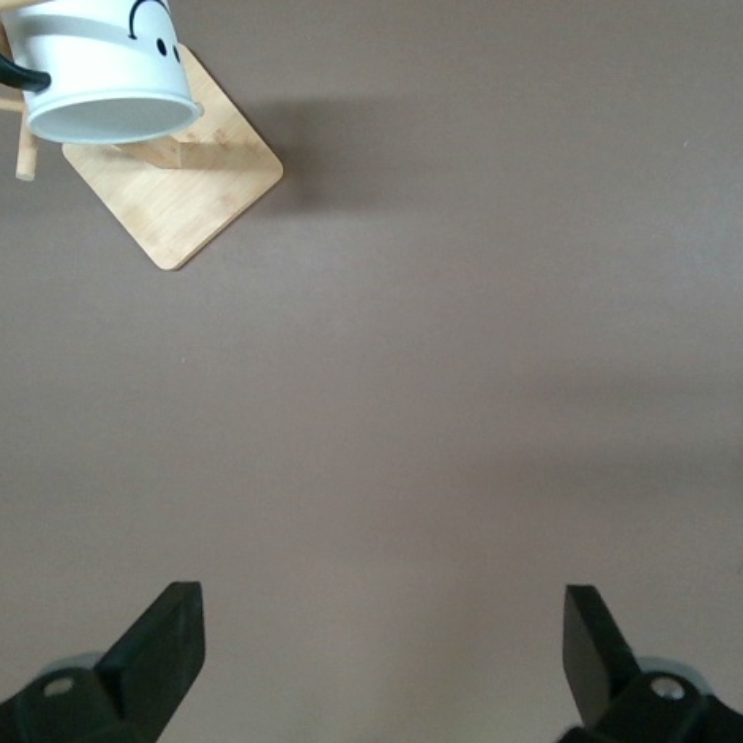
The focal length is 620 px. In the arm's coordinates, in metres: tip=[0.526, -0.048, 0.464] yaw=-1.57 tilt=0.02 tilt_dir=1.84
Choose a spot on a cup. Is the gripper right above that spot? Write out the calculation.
Cup: pixel (95, 67)
Where the gripper would land: (421, 404)
Gap right in the image ≈ -0.162 m
Gap up in the image ≈ 0.218 m
Image right, in the arm's axes = (cos(yaw), sin(yaw)) = (cos(-1.57), sin(-1.57)) = (0.001, -1.000)
Image up, in the arm's axes = (-sin(yaw), cos(yaw)) = (1.000, 0.001)
Move = gap right · image right + gap up · image up = -0.162 · (0.001, -1.000) + 0.218 · (1.000, 0.001) = (0.218, 0.162) m
Goal = tip + move = (0.526, -0.048) + (0.218, 0.162) = (0.744, 0.114) m
Distance to move = √(0.218² + 0.162²) = 0.272 m
Lined up (within 0.02 m)? 0.272 ≥ 0.02, so no
